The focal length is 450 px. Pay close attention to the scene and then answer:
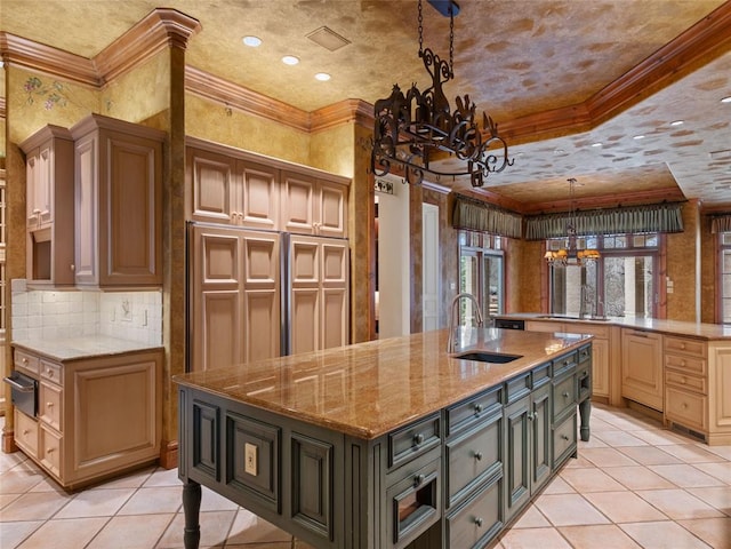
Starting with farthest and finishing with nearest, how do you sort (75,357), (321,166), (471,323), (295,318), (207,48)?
(471,323) > (321,166) > (295,318) > (207,48) > (75,357)

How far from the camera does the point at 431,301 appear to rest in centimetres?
634

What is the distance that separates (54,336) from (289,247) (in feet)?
6.43

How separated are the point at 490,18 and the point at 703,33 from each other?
135 centimetres

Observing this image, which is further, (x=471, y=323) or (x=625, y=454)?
(x=471, y=323)

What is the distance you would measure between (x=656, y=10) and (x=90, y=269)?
3.92 m

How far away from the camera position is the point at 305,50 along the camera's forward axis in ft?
10.9

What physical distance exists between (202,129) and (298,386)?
2.83 m

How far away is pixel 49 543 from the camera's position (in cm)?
232

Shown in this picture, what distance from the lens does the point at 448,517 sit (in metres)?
1.80

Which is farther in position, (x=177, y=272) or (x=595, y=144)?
(x=595, y=144)

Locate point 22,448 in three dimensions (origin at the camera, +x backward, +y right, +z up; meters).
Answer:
(-3.37, -2.56, -1.30)

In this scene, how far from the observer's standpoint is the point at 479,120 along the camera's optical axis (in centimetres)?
479

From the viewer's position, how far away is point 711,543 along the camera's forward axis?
2.35 metres

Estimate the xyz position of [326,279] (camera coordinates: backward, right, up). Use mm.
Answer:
(-4266, -371, -48)

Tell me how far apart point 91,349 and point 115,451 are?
0.70 meters

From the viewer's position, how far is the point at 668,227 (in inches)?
290

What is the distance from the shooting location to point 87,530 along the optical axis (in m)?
2.44

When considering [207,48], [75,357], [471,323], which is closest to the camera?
[75,357]

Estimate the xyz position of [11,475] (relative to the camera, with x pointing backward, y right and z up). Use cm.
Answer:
(-309, -241, -137)

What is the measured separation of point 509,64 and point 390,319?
303 cm

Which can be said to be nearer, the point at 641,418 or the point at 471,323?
the point at 641,418

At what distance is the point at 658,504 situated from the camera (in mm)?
2768
